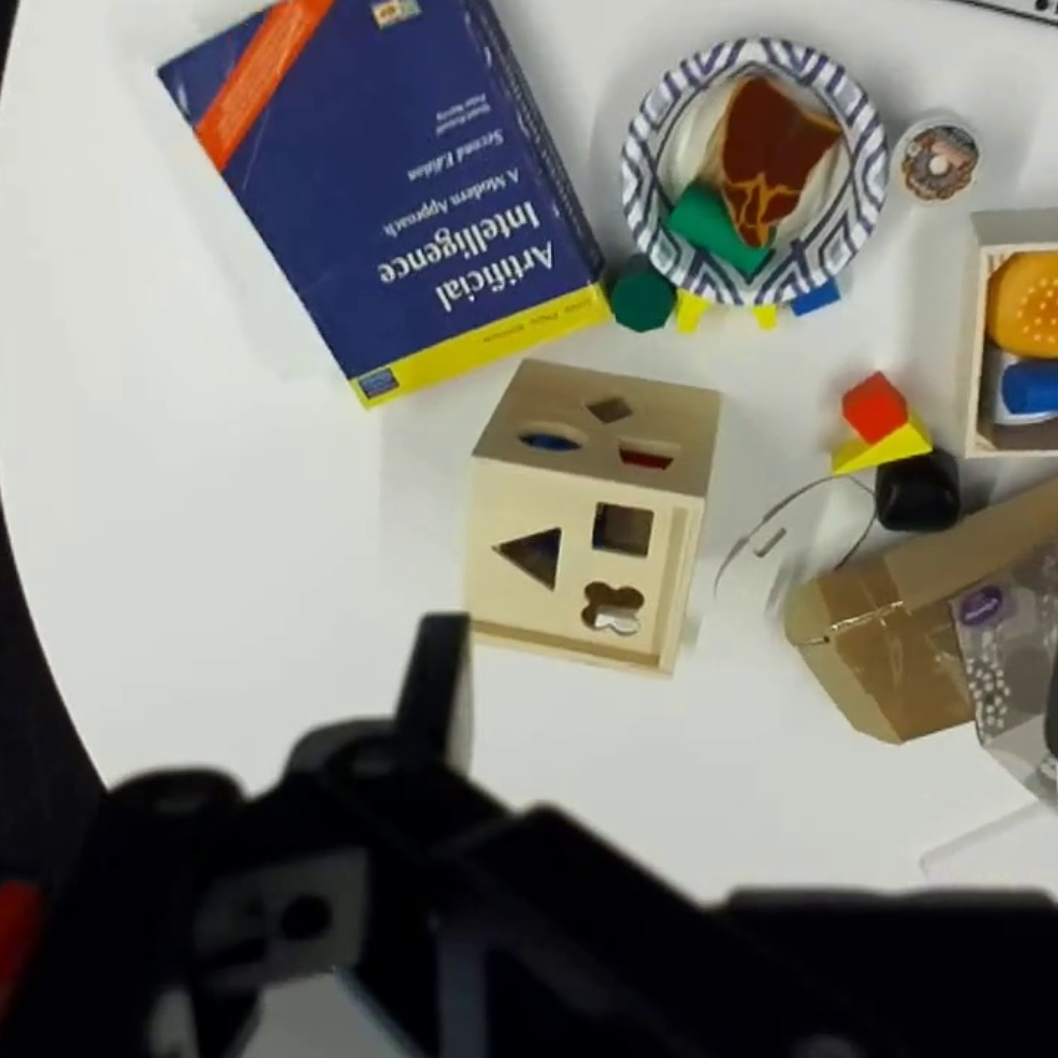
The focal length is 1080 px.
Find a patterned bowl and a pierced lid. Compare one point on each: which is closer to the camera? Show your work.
Patterned bowl: at (866, 160), depth ≈ 59.8 cm
Pierced lid: at (573, 559), depth ≈ 66.8 cm
Depths: 59.8 < 66.8
Answer: patterned bowl
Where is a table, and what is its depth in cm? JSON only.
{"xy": [266, 589], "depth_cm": 89.9}
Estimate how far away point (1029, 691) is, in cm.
65.3
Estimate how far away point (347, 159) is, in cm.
64.2
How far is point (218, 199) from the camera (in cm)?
71.8
